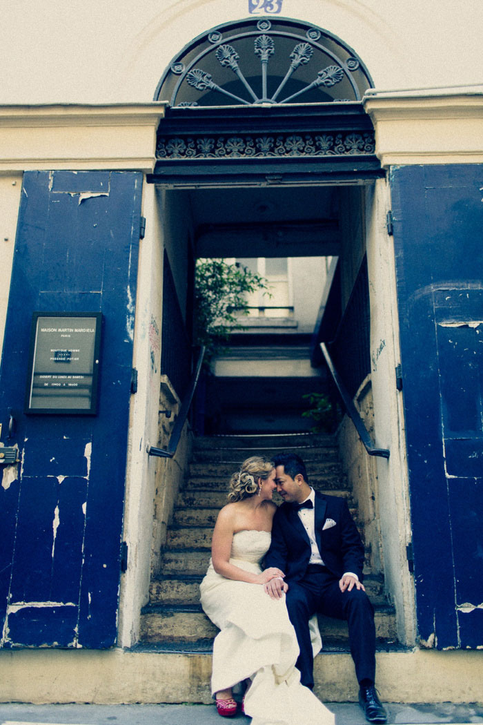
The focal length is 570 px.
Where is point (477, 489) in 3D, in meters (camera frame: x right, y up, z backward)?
(1.44, -0.78, -3.45)

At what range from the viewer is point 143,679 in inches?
128

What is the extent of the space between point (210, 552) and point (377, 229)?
2709mm

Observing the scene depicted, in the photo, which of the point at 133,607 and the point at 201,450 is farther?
the point at 201,450

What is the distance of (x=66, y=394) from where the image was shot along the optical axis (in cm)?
363

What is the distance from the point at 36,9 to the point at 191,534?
4402mm

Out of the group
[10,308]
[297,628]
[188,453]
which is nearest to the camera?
[297,628]

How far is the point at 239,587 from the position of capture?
10.9ft

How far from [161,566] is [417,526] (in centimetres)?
200

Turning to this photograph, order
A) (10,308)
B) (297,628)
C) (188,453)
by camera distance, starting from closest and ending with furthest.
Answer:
(297,628)
(10,308)
(188,453)

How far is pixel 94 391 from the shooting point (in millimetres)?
3617

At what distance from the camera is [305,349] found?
11.6 m

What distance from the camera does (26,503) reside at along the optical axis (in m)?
3.48

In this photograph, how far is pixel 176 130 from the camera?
4.22 meters

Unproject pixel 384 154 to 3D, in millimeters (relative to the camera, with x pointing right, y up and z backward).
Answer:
(1018, 1480, -4023)

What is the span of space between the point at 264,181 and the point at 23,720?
12.0 feet

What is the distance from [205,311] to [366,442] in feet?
16.3

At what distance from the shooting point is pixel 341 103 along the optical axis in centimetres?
412

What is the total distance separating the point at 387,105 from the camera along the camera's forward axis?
403 cm

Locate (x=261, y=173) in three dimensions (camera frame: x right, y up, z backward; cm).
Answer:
(15, 138, -414)

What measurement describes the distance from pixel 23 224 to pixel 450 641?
12.5 ft

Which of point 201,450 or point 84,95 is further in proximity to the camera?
point 201,450
